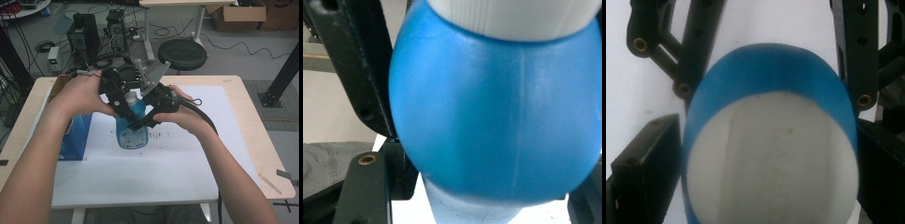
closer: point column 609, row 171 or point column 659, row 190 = point column 659, row 190
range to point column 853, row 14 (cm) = 7.3
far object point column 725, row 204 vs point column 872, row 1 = point column 872, row 1
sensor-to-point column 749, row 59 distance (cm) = 8.2
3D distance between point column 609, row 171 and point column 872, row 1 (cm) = 35.7
